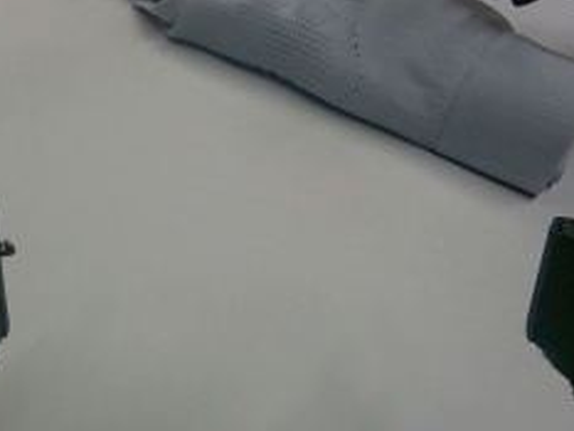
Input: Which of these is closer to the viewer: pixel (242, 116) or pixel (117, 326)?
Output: Going with pixel (117, 326).
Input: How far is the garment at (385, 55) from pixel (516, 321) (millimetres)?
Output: Just about 158 mm.
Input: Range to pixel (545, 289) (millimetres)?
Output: It's about 90 mm away.
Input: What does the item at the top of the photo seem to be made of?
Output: Grey fabric
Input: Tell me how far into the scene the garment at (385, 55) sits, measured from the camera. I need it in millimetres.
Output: Somewhere near 302 mm.
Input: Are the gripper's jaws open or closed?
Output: The jaws are open, with a wide gap between them.
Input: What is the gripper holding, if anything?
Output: Nothing
